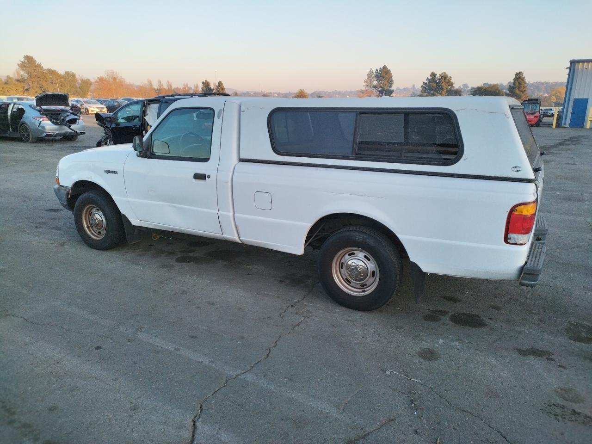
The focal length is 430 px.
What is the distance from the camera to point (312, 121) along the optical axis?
164 inches

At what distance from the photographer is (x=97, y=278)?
16.2 ft

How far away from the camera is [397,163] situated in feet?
12.2

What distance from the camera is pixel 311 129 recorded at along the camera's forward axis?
416 cm

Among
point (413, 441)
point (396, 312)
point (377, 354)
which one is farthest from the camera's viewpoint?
point (396, 312)

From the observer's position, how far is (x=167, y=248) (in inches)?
235

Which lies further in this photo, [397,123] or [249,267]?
[249,267]

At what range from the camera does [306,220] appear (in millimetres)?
4176

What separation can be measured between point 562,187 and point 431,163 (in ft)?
26.8

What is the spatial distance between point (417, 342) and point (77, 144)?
17480mm

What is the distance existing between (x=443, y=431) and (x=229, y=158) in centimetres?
313

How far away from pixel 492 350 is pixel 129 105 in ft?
37.6

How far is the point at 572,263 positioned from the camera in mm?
5305

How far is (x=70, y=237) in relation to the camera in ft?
21.0

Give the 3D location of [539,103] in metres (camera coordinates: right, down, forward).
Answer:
(18.56, -9.02, 32.81)

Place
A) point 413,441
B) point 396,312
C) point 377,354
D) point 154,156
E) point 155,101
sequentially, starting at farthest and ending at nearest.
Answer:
1. point 155,101
2. point 154,156
3. point 396,312
4. point 377,354
5. point 413,441

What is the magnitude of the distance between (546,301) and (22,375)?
4704 mm

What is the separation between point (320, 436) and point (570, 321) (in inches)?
107

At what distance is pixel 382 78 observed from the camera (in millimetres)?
68375

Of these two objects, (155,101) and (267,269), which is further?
(155,101)

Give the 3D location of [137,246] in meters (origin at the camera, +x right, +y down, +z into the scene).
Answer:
(-2.22, 0.34, 6.02)

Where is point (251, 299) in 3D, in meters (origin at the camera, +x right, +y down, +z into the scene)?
(-0.46, 0.80, 4.47)

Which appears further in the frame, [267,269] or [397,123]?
[267,269]
